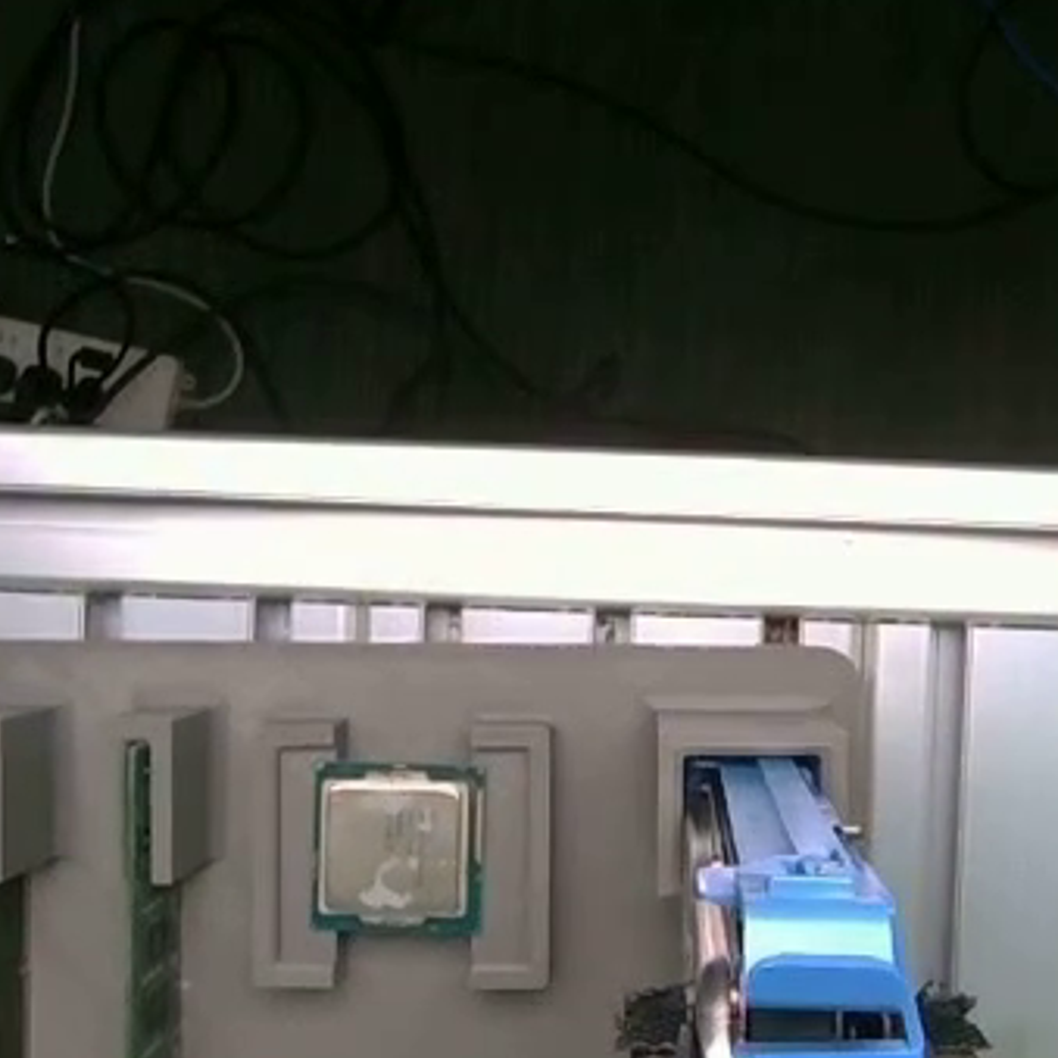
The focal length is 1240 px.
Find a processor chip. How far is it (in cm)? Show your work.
Location: (397, 822)
Endpoints: (395, 927), (400, 764)
Span in pixels = √((400 − 395)² + (927 − 764)²) = 163 px
Actual span ≈ 3.6 cm
Distance = focal length × actual span ÷ span in pixels = 1240 × 3.6 ÷ 163 = 27.4 cm
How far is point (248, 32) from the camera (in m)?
1.106
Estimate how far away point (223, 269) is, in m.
1.111
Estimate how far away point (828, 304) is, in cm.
112.4
